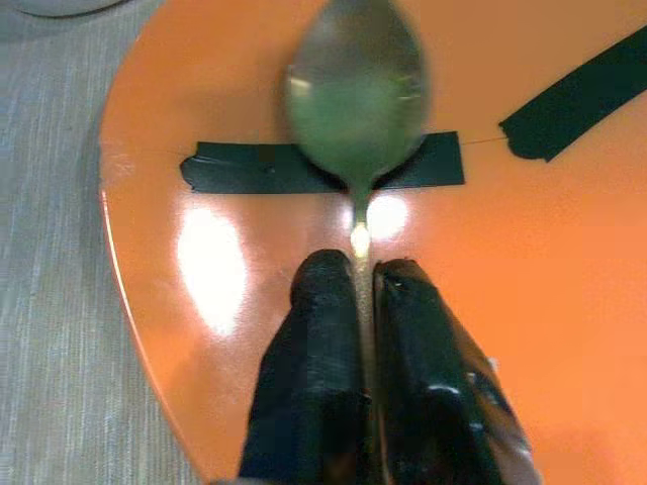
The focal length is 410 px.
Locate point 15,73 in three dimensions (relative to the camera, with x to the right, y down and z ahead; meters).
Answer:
(-0.129, -0.070, 0.170)

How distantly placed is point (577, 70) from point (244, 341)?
13.3 centimetres

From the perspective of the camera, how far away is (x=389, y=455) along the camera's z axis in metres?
0.07

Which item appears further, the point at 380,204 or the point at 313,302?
the point at 380,204

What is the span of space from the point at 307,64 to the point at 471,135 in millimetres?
56

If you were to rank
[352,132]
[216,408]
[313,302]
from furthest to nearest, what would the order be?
[352,132] → [216,408] → [313,302]

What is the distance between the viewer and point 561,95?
130 millimetres

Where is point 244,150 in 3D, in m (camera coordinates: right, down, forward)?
(-0.026, -0.029, 0.129)

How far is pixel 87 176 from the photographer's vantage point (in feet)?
0.49

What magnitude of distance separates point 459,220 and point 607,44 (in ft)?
0.26

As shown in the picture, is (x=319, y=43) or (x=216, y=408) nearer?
(x=216, y=408)

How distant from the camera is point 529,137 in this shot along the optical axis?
0.13 m

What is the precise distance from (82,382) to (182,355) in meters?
0.04

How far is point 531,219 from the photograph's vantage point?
11.9cm

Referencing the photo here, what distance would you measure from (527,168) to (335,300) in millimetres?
83

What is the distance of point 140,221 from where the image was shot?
11.9cm

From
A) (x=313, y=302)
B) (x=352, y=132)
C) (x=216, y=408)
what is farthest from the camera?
(x=352, y=132)

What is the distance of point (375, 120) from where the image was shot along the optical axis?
12.7 cm

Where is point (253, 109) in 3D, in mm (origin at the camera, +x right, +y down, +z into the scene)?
(-24, -43, 133)

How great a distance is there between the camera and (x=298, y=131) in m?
0.13

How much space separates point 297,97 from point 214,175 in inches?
1.42

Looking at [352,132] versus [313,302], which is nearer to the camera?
[313,302]

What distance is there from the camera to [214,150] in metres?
0.13
